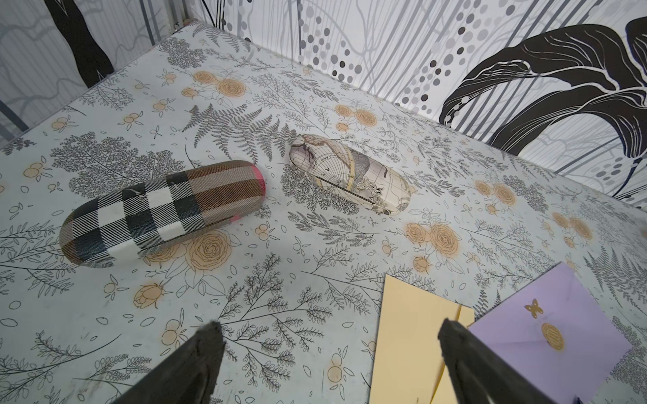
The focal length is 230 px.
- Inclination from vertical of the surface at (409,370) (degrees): 88
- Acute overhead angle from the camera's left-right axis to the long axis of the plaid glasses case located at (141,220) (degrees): 31
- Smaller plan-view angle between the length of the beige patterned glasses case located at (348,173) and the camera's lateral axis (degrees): 20
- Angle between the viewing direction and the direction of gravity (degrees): 35
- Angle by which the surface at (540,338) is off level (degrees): 3
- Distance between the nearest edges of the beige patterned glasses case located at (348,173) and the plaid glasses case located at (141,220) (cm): 4.3
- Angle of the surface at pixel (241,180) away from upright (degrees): 81
